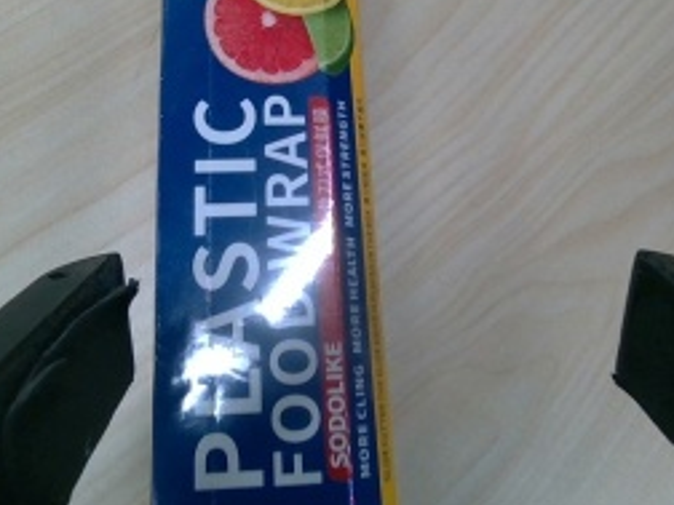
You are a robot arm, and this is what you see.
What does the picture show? A blue box of plastic food wrap lies on a pale wood-grain surface, with black gripper fingers at the left and right edges.
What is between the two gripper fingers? It is a blue box of plastic food wrap.
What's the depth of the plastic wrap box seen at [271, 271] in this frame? 12.4 cm
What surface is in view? A light wood-grain surface
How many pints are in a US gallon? Eight pints
